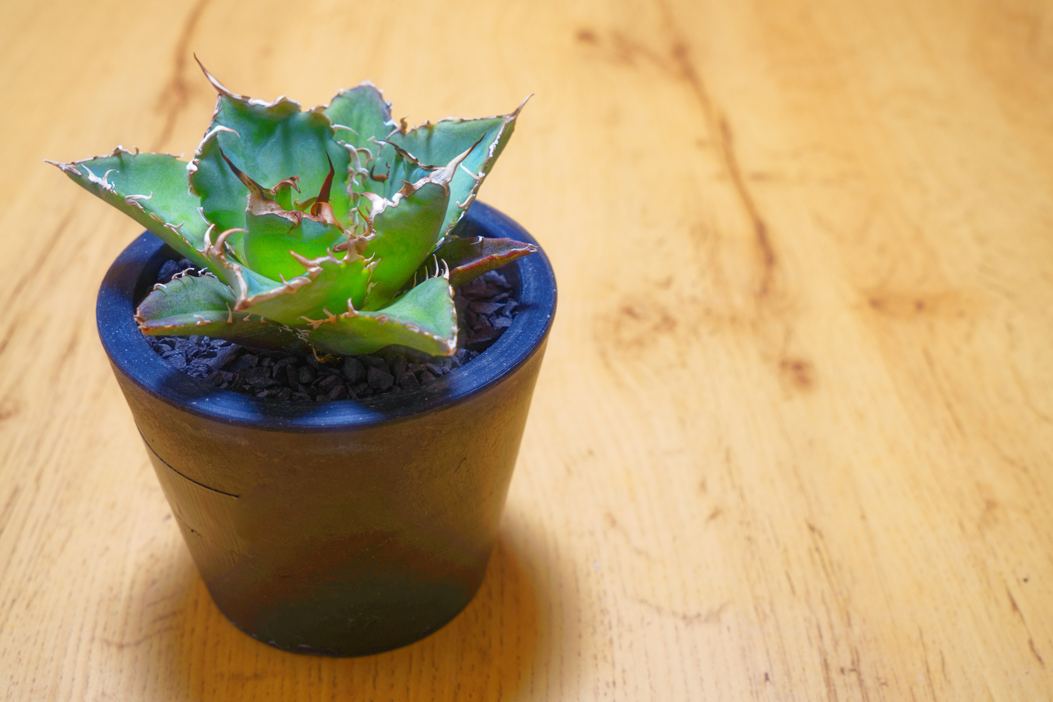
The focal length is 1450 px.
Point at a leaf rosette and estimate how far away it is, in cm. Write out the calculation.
Pixel: (311, 222)
Edges: (58, 163), (530, 247)
Apparent size = sqrt((530 - 58)^2 + (247 - 163)^2) = 479 px
Actual size: about 10.9 cm
Depth = focal length * actual size / apparent size = 1450 * 10.9 / 479 = 33.0 cm
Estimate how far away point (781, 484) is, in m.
0.44
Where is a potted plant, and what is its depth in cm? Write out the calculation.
Pixel: (321, 303)
Edges: (283, 97), (368, 653)
Apparent size = sqrt((368 - 283)^2 + (653 - 97)^2) = 562 px
Actual size: about 13.0 cm
Depth = focal length * actual size / apparent size = 1450 * 13.0 / 562 = 33.5 cm
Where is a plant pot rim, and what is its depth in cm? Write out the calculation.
Pixel: (336, 410)
Edges: (112, 360), (545, 338)
Apparent size = sqrt((545 - 112)^2 + (360 - 338)^2) = 434 px
Actual size: about 9.8 cm
Depth = focal length * actual size / apparent size = 1450 * 9.8 / 434 = 32.7 cm
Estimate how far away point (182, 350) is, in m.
0.34
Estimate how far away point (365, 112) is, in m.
0.36
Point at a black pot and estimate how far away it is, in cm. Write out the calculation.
Pixel: (337, 475)
Edges: (154, 465), (507, 478)
Apparent size = sqrt((507 - 154)^2 + (478 - 465)^2) = 353 px
Actual size: about 8.3 cm
Depth = focal length * actual size / apparent size = 1450 * 8.3 / 353 = 34.1 cm
